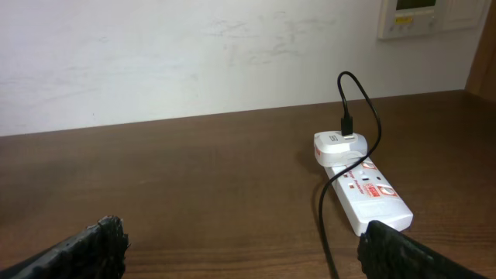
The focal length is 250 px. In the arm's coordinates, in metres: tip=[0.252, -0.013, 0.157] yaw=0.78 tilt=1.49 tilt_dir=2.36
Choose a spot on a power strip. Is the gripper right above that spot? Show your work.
Power strip: pixel (370, 201)
Where the gripper would land: below the image
Gap right in the image ≈ 0.129 m
Gap up in the image ≈ 0.155 m
Image right, in the arm's axes = (cos(yaw), sin(yaw)) = (cos(0.78), sin(0.78)) = (0.711, 0.703)
Image up, in the arm's axes = (-sin(yaw), cos(yaw)) = (-0.703, 0.711)
Move = gap right * image right + gap up * image up = 0.129 * (0.711, 0.703) + 0.155 * (-0.703, 0.711) = (-0.017, 0.201) m
New position = tip + move = (0.252, -0.013) + (-0.017, 0.201) = (0.235, 0.188) m
Distance to move = sqrt((-0.017)^2 + 0.201^2) = 0.202 m
Lined up (within 0.02 m)? 0.202 >= 0.02, so no
